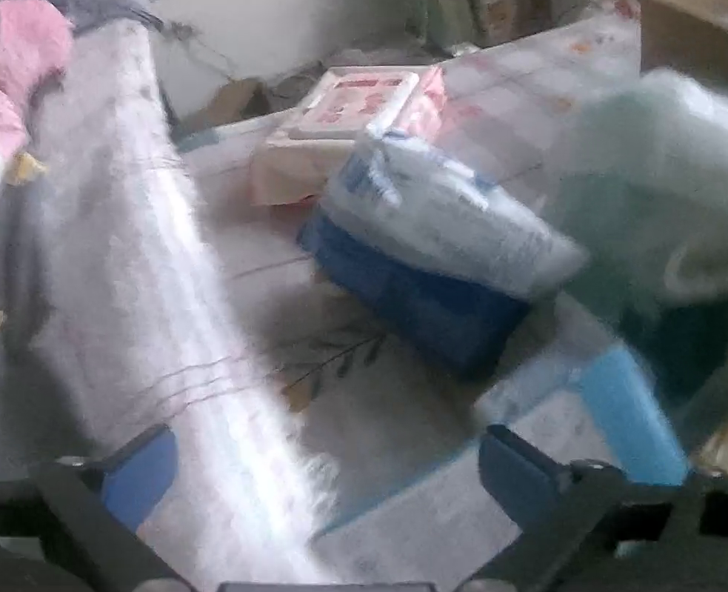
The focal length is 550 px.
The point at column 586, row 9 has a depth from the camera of 143.7 centimetres.
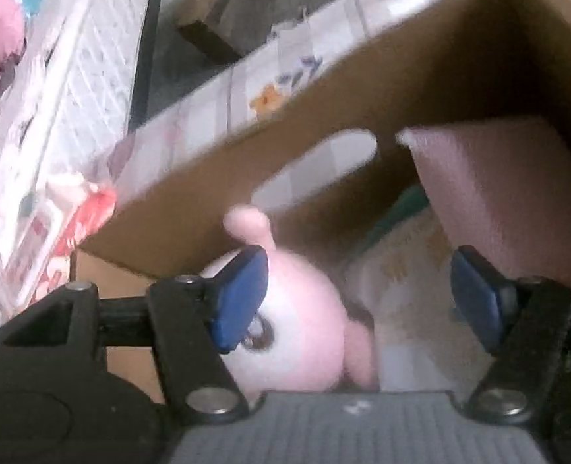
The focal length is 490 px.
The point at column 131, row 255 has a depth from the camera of 28.6 centimetres.
